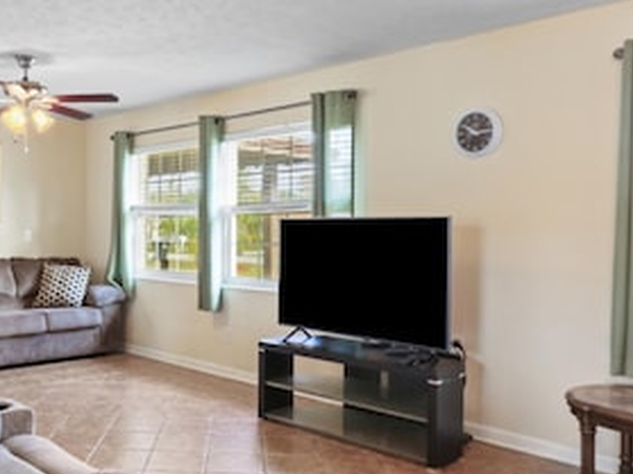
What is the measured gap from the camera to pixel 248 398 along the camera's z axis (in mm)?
4839

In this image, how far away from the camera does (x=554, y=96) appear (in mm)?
3849

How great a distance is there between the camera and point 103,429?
12.8ft

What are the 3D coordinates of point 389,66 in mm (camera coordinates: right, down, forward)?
(451, -1137, 4495)

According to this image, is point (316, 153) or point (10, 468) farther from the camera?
point (316, 153)

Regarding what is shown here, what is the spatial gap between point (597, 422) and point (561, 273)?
1001mm

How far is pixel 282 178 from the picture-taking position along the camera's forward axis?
5.17 metres

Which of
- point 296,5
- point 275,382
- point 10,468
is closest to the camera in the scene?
point 10,468

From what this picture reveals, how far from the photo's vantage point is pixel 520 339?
4.00 m

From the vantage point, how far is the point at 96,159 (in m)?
6.72

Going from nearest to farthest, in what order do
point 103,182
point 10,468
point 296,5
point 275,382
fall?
point 10,468, point 296,5, point 275,382, point 103,182

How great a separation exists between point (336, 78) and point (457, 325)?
6.23 feet

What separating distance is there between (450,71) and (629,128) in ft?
3.64

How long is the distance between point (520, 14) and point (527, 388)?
2086mm

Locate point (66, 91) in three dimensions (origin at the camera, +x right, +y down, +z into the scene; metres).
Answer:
(-2.09, -1.21, 5.20)

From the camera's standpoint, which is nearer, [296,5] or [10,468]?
[10,468]

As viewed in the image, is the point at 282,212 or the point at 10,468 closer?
the point at 10,468

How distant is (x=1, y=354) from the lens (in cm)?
525

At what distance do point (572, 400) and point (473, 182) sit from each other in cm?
147

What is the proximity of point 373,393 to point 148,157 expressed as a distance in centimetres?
346

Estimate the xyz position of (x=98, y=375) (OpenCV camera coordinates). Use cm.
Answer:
(-184, 116, 530)

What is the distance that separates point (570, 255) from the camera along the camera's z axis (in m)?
3.81

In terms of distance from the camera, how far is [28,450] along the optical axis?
7.77 ft
